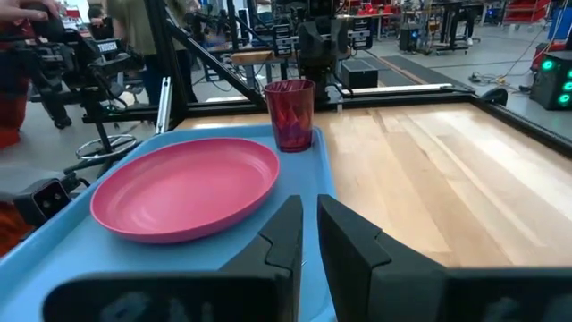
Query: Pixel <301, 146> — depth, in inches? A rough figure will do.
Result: Close to 20 in.
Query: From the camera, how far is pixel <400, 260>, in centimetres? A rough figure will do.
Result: It's roughly 6 cm from the lens.
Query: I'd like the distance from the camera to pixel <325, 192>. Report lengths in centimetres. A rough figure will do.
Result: The depth is 36 cm.
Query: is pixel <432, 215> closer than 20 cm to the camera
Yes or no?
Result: no
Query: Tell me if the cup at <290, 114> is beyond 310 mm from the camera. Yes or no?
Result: yes
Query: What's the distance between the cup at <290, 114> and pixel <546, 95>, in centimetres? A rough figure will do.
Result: Around 352 cm, point to point.
